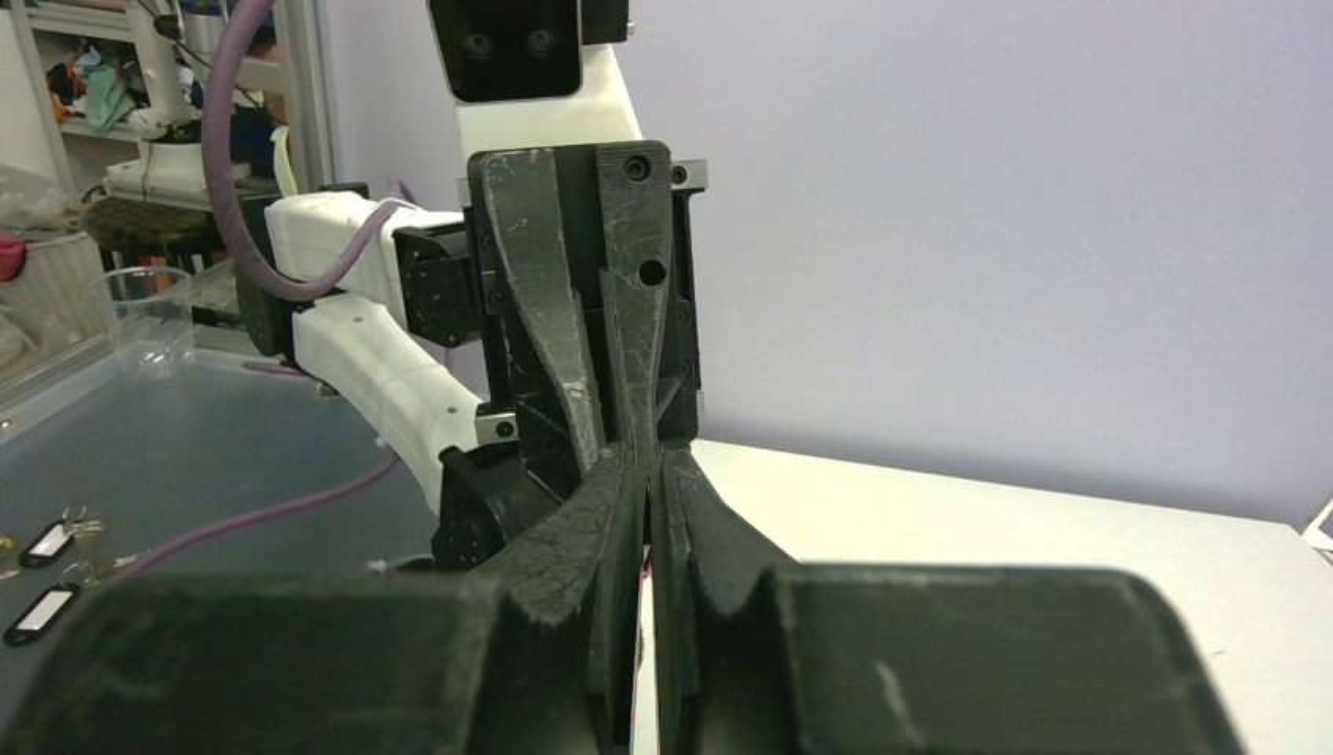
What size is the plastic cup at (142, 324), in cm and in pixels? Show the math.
True size ≈ 11.4 cm
Edge pixels: (139, 268), (145, 377)
Size in pixels = √((145 − 139)² + (377 − 268)²) = 109 px
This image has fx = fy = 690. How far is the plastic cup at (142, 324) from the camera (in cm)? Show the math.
Distance = focal length × true size / size in pixels = 690 × 11.4 / 109 = 72.2 cm
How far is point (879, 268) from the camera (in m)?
0.629
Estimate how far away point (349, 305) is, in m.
0.491
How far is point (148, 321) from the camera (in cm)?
68.9
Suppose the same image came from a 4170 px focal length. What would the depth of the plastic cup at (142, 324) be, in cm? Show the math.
Distance = focal length × true size / size in pixels = 4170 × 11.4 / 109 = 436.1 cm
